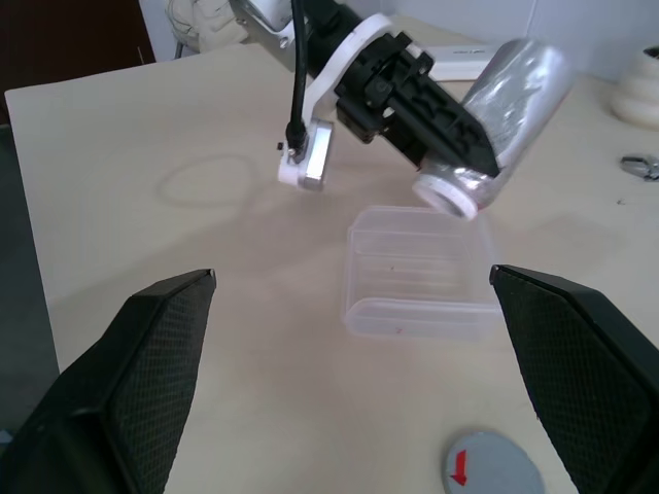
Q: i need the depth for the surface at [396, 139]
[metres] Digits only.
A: 0.256
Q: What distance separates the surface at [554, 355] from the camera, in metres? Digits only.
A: 0.076
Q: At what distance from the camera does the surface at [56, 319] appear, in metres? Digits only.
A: 0.315
